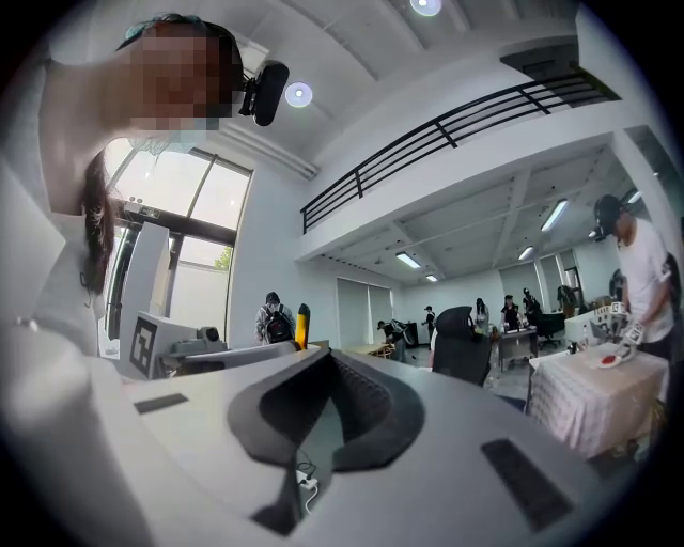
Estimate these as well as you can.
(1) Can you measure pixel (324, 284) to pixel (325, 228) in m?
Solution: Roughly 1.46 m in a straight line.
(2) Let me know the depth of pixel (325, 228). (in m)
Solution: Roughly 2.76 m.
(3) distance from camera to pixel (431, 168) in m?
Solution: Pixel (431, 168) sits about 1.54 m away.
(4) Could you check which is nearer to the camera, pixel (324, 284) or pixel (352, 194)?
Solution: Closer: pixel (352, 194)
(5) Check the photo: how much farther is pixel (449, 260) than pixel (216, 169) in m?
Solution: Around 1.33 m, I think.
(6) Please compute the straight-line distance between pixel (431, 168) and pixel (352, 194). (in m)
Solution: That's roughly 1.41 m.
